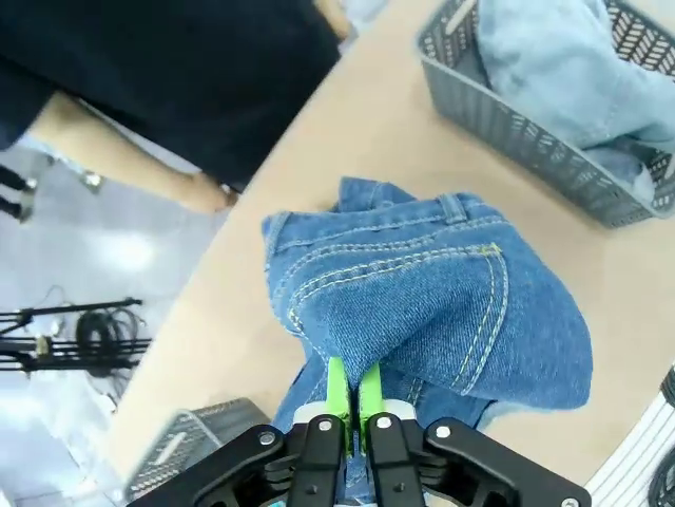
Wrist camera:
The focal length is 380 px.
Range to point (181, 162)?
159.7 centimeters.

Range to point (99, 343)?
166.4 centimeters.

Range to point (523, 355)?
13.4 centimeters.

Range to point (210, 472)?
8.1 centimeters.

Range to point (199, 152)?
56.1 centimeters.

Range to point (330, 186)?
47.5 centimeters.

